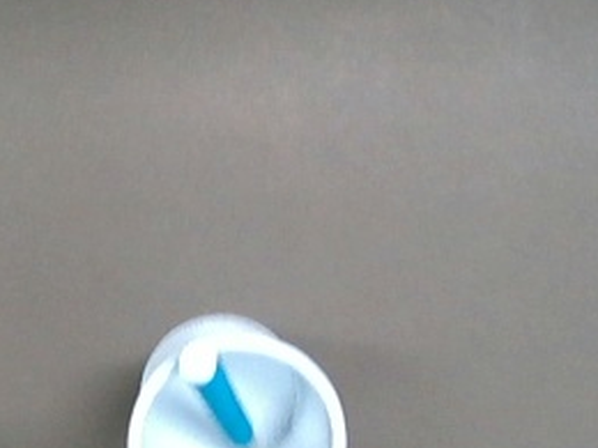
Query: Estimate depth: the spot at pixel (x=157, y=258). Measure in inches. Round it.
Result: 18 inches
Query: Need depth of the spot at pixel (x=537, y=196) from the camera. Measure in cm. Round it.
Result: 48 centimeters
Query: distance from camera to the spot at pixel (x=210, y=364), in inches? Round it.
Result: 14 inches
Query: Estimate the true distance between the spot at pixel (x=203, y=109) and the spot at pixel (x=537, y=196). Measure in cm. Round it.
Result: 18 centimeters
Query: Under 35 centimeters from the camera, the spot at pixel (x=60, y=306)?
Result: No
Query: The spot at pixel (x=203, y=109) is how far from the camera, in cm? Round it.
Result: 45 centimeters
